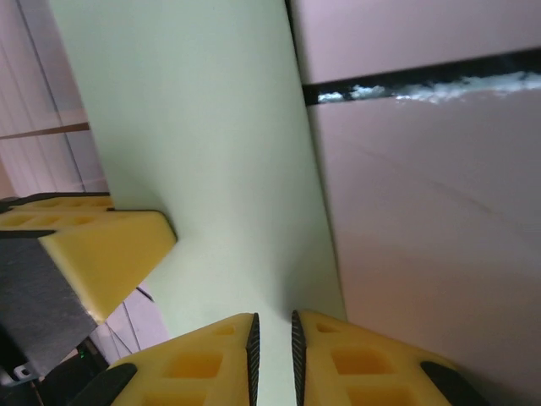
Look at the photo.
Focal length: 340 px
Question: Estimate how far from the lens point (401, 41) is.
Answer: Roughly 5.0 centimetres from the viewpoint.

Question: Depth reading at point (166, 52)?
Answer: Depth: 9.1 centimetres.

Question: How far away from the viewer does point (268, 12) sit?
Answer: 6.6 centimetres from the camera.

Question: Could you estimate how much farther point (186, 245) is from the camera than point (464, 68)?
Answer: Around 8.0 centimetres deeper.

Question: what is distance of point (250, 216) to the camera
Answer: Around 9.2 centimetres.

Question: Could you estimate how far point (342, 286) is from the camera?
Answer: 7.7 centimetres.

